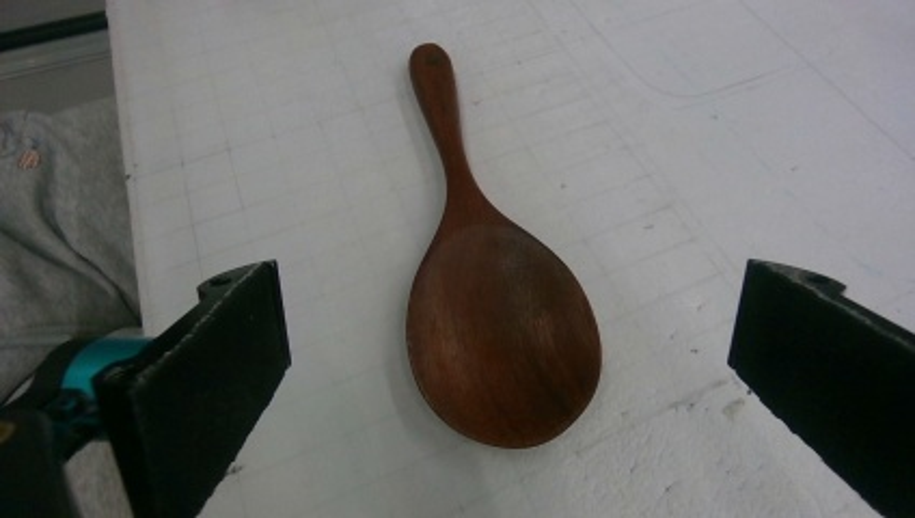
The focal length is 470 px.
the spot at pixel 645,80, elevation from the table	0 inches
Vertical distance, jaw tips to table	3 inches
